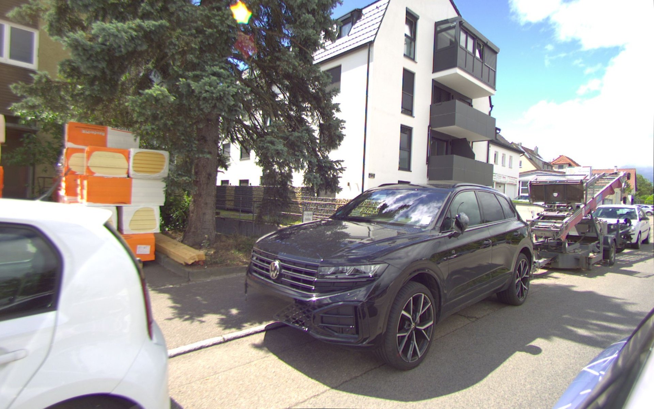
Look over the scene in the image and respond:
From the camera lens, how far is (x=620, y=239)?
30.4 feet

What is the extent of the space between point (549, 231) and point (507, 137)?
130 ft

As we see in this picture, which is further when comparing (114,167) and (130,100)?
(114,167)

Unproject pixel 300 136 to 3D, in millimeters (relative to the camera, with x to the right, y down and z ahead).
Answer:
(-407, -1133, 6197)

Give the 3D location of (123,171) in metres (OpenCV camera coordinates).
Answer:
(-3.51, -0.49, 5.95)

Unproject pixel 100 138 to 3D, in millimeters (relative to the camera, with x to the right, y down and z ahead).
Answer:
(-4428, -1184, 6738)

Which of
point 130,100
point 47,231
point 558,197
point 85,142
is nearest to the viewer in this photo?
point 47,231

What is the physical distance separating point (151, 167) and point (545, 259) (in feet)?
26.9

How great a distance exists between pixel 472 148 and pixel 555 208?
38.7 feet

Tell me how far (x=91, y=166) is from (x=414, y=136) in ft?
50.2

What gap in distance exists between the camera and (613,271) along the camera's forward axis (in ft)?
24.1

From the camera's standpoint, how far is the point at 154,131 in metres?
5.44

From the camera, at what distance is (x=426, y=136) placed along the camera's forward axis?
18.7 m

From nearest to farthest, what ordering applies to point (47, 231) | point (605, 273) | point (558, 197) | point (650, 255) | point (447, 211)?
point (47, 231) < point (447, 211) < point (605, 273) < point (558, 197) < point (650, 255)

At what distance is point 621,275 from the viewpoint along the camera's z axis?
23.0 ft

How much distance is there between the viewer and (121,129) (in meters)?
6.91

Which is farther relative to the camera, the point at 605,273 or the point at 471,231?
the point at 605,273

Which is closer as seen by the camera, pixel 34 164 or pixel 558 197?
pixel 558 197

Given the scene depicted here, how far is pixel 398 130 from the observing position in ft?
55.8

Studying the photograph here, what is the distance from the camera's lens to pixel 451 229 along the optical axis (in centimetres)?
367

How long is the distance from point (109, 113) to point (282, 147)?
5183 millimetres

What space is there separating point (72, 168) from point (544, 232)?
9.89 metres

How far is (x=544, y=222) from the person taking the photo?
7620 millimetres
